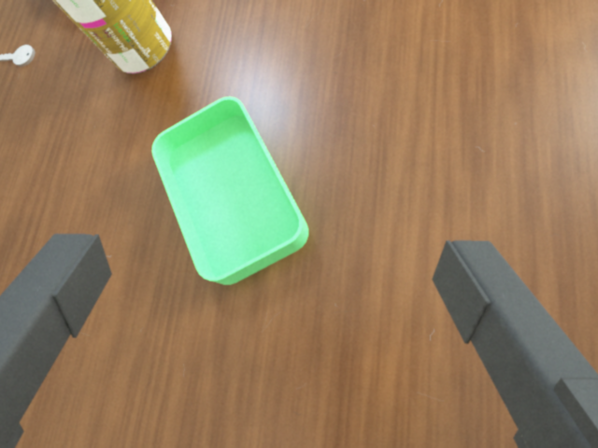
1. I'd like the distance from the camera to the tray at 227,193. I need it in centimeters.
About 28.3cm
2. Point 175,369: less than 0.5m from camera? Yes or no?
Yes
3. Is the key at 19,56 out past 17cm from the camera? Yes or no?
Yes
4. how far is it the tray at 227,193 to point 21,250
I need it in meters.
About 0.204m
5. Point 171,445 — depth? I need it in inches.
About 9.5in
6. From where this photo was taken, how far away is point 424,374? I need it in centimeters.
About 22.8cm
